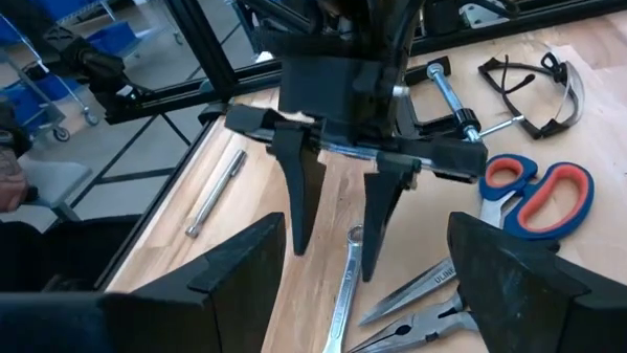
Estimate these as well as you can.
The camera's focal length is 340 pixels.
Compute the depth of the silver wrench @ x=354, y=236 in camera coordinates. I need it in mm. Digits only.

286

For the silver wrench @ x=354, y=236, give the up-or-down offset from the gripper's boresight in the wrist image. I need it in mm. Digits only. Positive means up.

-101

